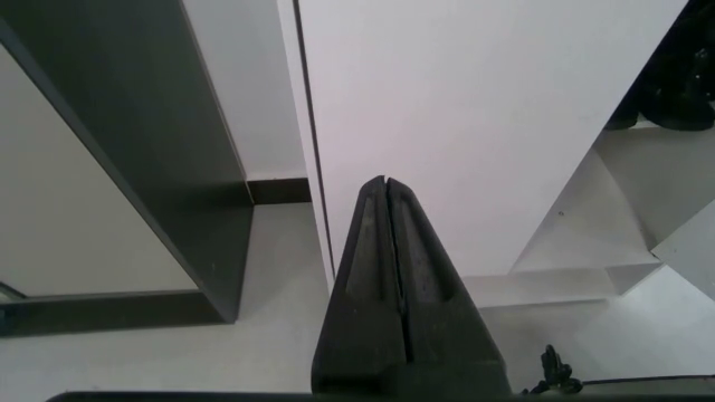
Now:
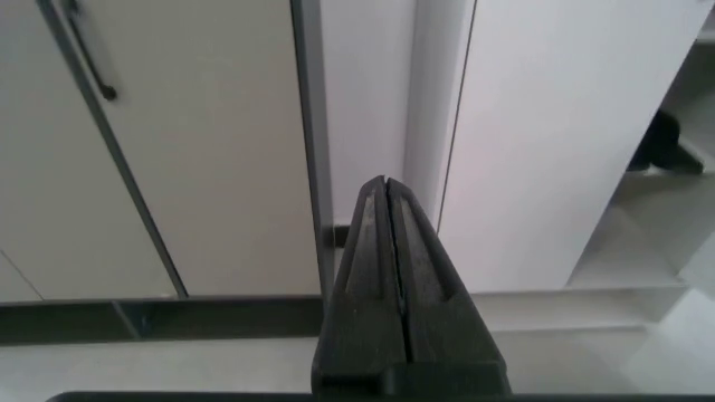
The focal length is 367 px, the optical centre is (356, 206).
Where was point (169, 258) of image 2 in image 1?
out of view
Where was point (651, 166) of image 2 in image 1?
[639, 121]
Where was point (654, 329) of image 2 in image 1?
[616, 302]
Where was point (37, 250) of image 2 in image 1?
out of view
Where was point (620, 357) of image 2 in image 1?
[572, 338]
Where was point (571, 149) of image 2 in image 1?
[512, 109]
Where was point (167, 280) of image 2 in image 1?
out of view
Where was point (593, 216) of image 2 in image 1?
[547, 197]
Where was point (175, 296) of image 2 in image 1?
[6, 299]
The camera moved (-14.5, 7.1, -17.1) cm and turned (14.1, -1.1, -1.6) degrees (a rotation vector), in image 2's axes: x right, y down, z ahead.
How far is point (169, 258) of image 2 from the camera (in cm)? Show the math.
In image 1: out of view, so can't triangulate
Depth ≈ 55.8 cm
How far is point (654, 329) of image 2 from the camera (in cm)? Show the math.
In image 1: (616, 302)
Lens distortion: small
Corrected for the turn = (616, 302) rotated by (-14.1, 1.1, 1.6) degrees = (651, 418)
Parallax in y = 418 − 329 = 89 px
Pixels from centre = 418 − 206 = 212 px
Depth = (focal length × move down − pixels from centre × move ahead) ÷ parallax = (367 × 7.1 − 212 × (-17.1)) ÷ 89 = (2605.7 − (-3625.2)) ÷ 89 = 6230.9 ÷ 89 = 70.0 cm
